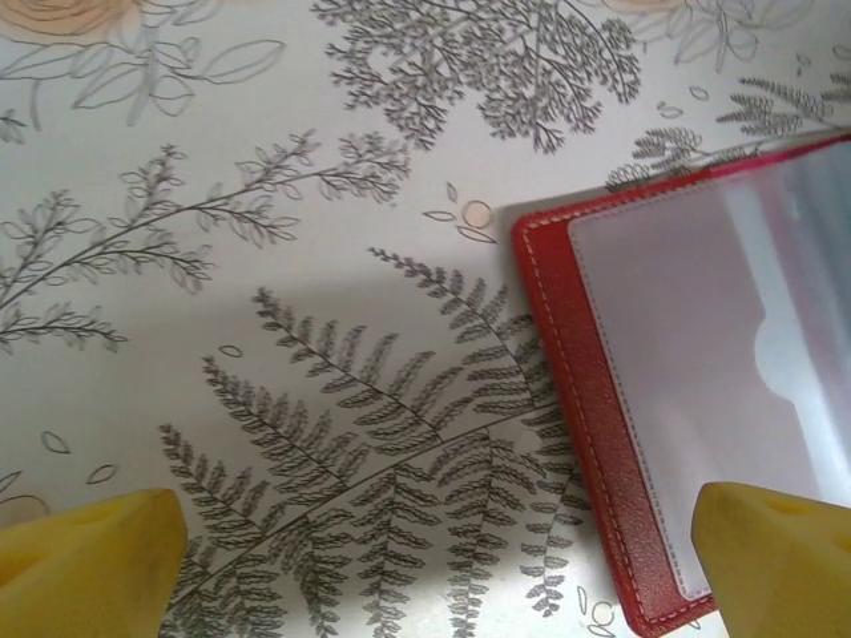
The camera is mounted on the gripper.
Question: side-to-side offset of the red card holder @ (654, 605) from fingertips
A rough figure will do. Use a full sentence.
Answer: To be in line with the red card holder, the fingertips should slide 2 inches right.

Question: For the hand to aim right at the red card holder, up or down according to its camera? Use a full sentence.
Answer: In the camera picture, the jaws need to travel toward the red card holder by going down.

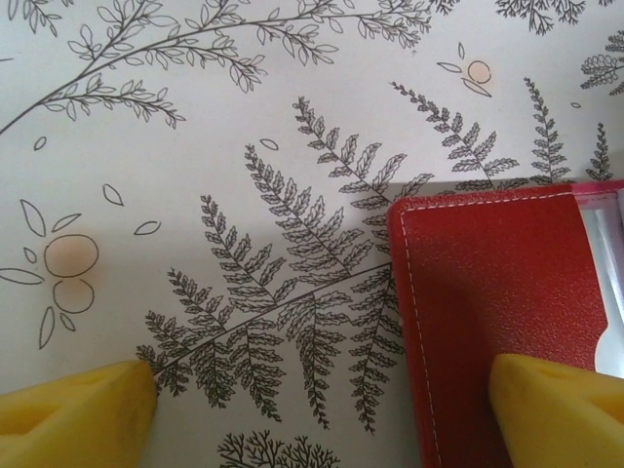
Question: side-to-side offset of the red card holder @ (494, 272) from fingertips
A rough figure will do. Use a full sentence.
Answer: To be in line with the red card holder, the fingertips should slide 2 inches right.

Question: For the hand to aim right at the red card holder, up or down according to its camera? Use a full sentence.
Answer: In the camera picture, the jaws need to travel toward the red card holder by going up.

